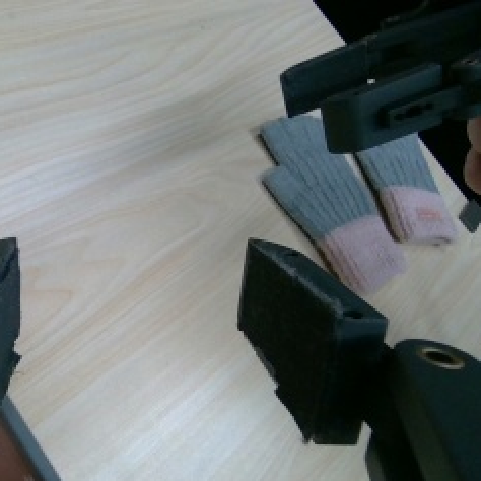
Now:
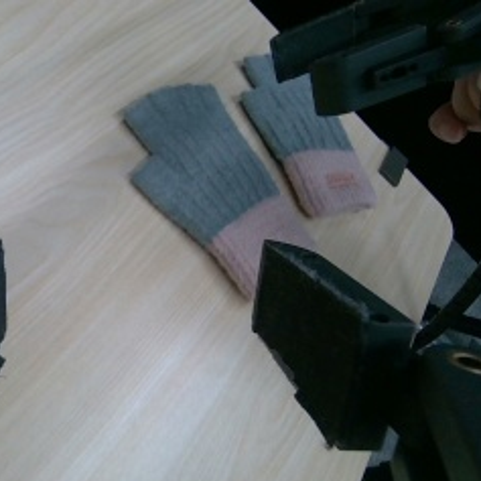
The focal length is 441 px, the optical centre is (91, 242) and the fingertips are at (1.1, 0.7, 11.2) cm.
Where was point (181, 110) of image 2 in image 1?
[304, 135]
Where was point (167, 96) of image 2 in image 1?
[294, 122]
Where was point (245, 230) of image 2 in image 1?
[350, 235]
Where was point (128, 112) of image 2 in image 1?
[264, 128]
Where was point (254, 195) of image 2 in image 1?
[357, 211]
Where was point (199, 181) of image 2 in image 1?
[315, 191]
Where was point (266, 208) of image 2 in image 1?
[366, 222]
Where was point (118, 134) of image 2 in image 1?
[254, 144]
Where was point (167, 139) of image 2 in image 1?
[292, 154]
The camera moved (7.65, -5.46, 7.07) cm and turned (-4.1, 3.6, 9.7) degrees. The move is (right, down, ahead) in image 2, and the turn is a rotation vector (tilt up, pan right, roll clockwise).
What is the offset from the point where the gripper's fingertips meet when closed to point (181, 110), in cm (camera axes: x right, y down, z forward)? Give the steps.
In image 1: (304, 135)
Lens distortion: small
Without the rotation = (304, 135) rotated by (4.1, -3.6, -9.7) degrees = (252, 72)
Parallax in x = 252 - 181 = 71 px
Pixels from centre = 252 - 91 = 161 px
Depth = (focal length * move right - pixels from centre * move ahead) / parallax = (441 * 7.65 - 161 * 7.07) / 71 = (3373.65 - 1138.27) / 71 = 2235.38 / 71 = 31.5 cm
Right of the camera = (x - centre x) * depth / focal length = (181 - 91) * 31.5 / 441 = 6.4 cm
Down from the camera = (y - centre y) * depth / focal length = (110 - 242) * 31.5 / 441 = -9.4 cm
Offset = (right, down, depth) - fingertips = (6.4, -9.4, 31.5) - (1.1, 0.7, 11.2) = (5.3, -10.1, 20.3) cm
Between the fingers? no
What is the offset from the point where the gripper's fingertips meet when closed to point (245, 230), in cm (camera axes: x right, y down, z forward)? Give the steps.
In image 1: (350, 235)
Lens distortion: small
Without the rotation = (350, 235) rotated by (4.1, -3.6, -9.7) degrees = (308, 164)
Parallax in y = 164 - 230 = -66 px
Pixels from centre = 164 - 242 = -78 px
Depth = (focal length * move down - pixels from centre * move ahead) / parallax = (441 * (-5.46) - (-78) * 7.07) / (-66) = (-2407.86 - (-551.46)) / (-66) = -1856.4 / (-66) = 28.1 cm
Right of the camera = (x - centre x) * depth / focal length = (245 - 91) * 28.1 / 441 = 9.8 cm
Down from the camera = (y - centre y) * depth / focal length = (230 - 242) * 28.1 / 441 = -0.8 cm
Offset = (right, down, depth) - fingertips = (9.8, -0.8, 28.1) - (1.1, 0.7, 11.2) = (8.7, -1.5, 16.9) cm
Between the fingers? no
